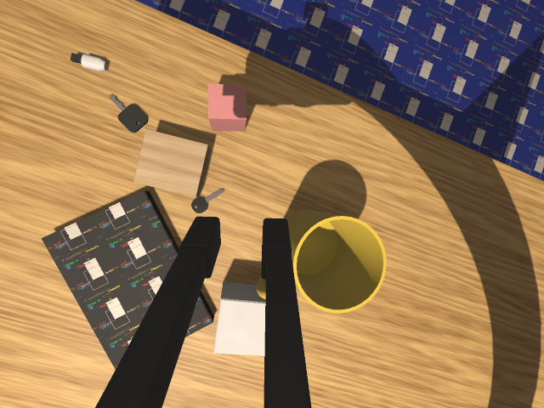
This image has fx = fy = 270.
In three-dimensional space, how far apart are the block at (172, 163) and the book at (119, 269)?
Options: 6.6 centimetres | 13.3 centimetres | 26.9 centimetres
13.3 centimetres
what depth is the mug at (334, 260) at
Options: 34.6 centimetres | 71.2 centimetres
34.6 centimetres
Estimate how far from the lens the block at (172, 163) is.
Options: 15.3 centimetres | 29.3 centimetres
29.3 centimetres
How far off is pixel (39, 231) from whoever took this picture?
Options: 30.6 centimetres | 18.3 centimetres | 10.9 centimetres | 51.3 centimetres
30.6 centimetres
